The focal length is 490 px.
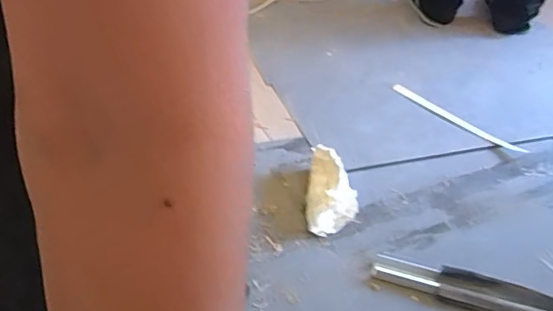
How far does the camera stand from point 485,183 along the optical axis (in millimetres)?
1078

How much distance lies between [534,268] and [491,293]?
124 millimetres

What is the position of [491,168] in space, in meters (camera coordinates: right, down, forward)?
(0.458, 0.031, 1.117)

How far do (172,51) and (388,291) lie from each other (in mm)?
785

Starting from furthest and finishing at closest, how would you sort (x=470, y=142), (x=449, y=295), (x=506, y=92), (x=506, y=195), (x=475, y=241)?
(x=506, y=92), (x=470, y=142), (x=506, y=195), (x=475, y=241), (x=449, y=295)

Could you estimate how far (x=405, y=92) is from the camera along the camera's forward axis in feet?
4.405

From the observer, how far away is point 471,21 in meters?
1.750

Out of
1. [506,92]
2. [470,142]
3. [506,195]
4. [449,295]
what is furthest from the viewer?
[506,92]

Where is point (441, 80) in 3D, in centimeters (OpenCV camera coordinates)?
(44.0, -20.2, 139.4)

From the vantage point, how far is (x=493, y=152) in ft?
3.790

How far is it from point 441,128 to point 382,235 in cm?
43.2

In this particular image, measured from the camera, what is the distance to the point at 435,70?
144.8 centimetres

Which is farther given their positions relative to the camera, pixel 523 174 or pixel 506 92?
pixel 506 92

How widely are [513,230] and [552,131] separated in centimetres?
37.1

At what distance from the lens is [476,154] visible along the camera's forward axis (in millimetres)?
1159

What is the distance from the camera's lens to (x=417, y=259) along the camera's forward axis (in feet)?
2.865

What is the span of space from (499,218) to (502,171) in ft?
0.495

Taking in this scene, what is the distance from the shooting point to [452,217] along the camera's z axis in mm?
981

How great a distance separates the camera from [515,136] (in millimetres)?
1267

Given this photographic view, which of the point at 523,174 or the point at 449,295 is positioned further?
the point at 523,174

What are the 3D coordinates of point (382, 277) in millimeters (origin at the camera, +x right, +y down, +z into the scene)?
(174, 206, 841)

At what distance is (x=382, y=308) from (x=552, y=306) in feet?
0.875

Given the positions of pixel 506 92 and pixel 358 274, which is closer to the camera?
pixel 358 274
